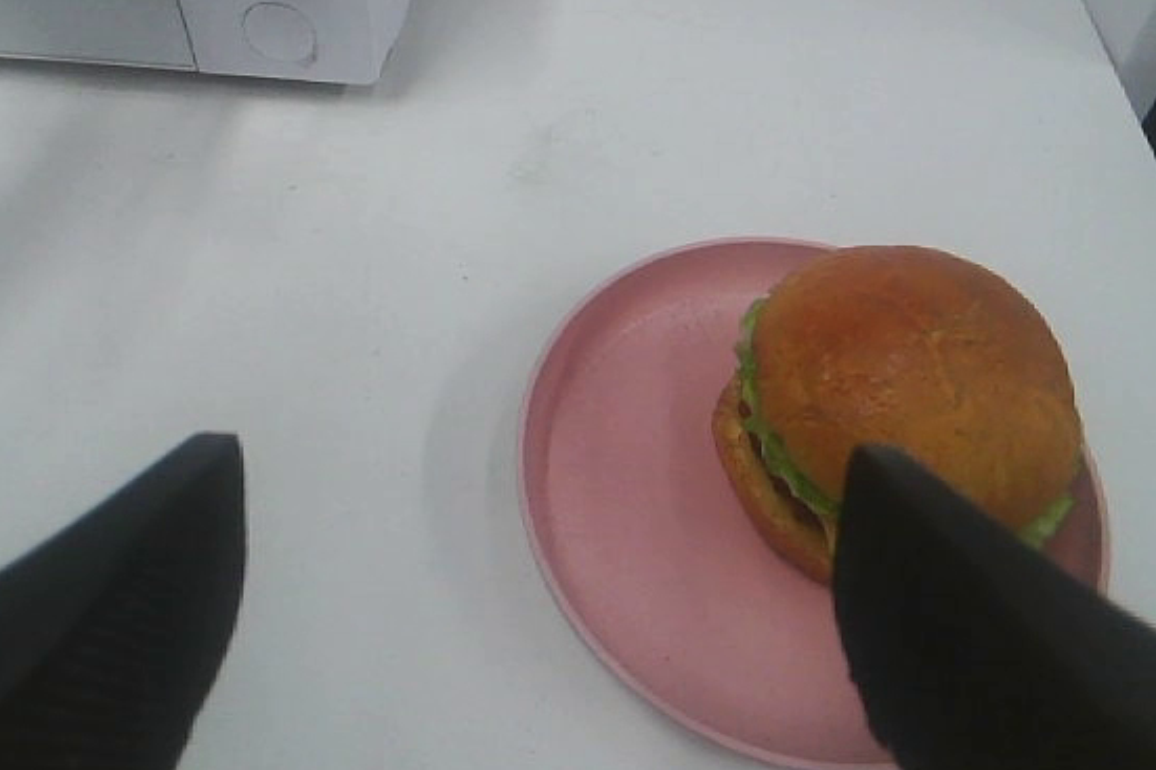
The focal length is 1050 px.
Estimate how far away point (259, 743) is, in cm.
32.7
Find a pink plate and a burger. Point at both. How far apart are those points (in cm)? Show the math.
Pink plate: at (636, 471), depth ≈ 38.4 cm
Burger: at (903, 385), depth ≈ 30.0 cm
Difference across the image ≈ 8.1 cm
Depth difference = 38.4 − 30.0 = 8.4 cm
Straight-line distance = √(difference across the image² + depth difference²) = √(8.1² + 8.4²) = 11.7 cm
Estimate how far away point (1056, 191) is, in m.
0.502
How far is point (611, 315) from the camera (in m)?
0.415
